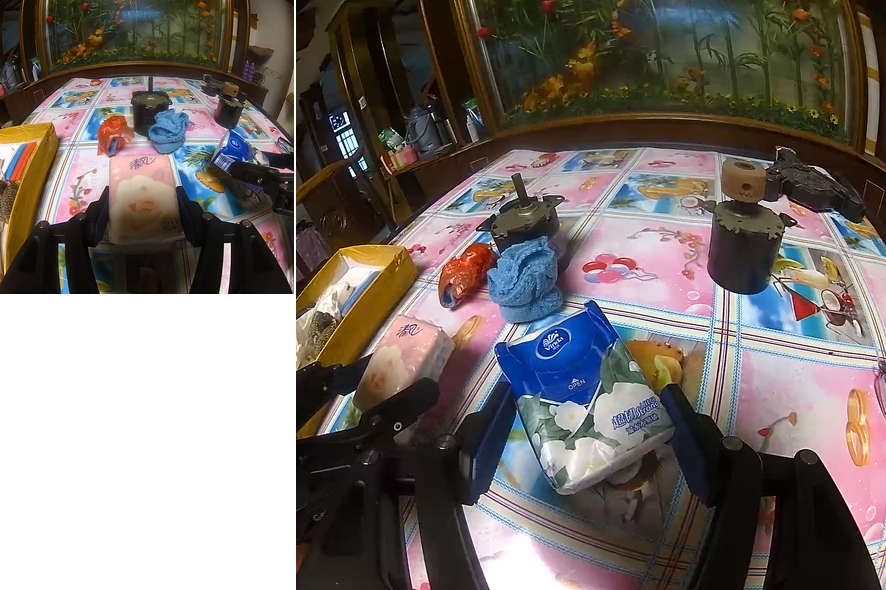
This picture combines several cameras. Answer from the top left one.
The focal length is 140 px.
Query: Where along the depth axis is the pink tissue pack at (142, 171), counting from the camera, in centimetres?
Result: 11.8 cm, roughly.
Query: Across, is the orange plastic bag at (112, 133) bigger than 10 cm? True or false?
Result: False
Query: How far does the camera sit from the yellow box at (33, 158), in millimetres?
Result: Somewhere near 135 mm.
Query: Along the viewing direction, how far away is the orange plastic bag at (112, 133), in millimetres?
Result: Close to 186 mm.
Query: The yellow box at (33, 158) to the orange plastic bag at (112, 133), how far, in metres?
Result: I get 0.114 m.
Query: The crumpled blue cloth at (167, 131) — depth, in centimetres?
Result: Its depth is about 18.2 cm.
